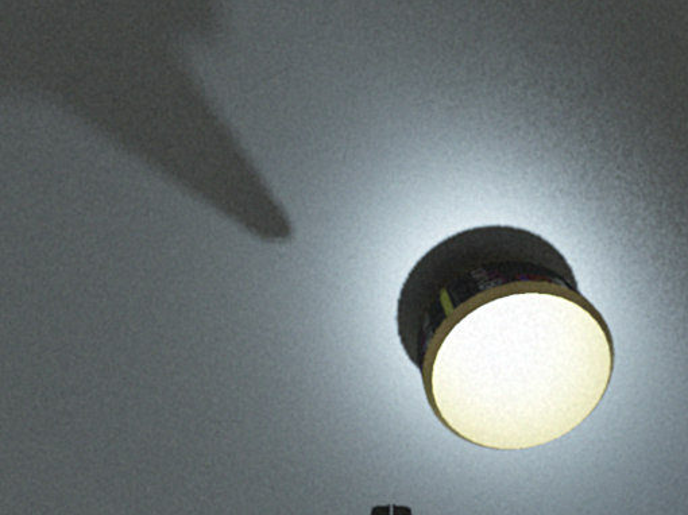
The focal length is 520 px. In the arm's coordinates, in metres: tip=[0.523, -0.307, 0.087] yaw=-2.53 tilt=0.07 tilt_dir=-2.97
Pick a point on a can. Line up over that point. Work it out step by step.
Can: pixel (513, 355)
Where the gripper would land: (379, 340)
Error right in the image ≈ 0.056 m
Error up in the image ≈ 0.011 m (as if seen from straight overhead; perspective puts the point's pixel below the landing spot)
Image right, in the arm's axes = (cos(yaw), sin(yaw)) = (cos(-2.53), sin(-2.53)) = (-0.819, -0.574)
Image up, in the arm's axes = (-sin(yaw), cos(yaw)) = (0.574, -0.819)
Move = error right · image right + error up · image up = 0.056 · (-0.819, -0.574) + 0.011 · (0.574, -0.819) = (-0.040, -0.041) m
Goal = tip + move = (0.523, -0.307) + (-0.040, -0.041) = (0.483, -0.348) m
Distance to move = √((-0.040)² + (-0.041)²) = 0.057 m
Already lined up (within 0.02 m)? 0.057 ≥ 0.02, so no
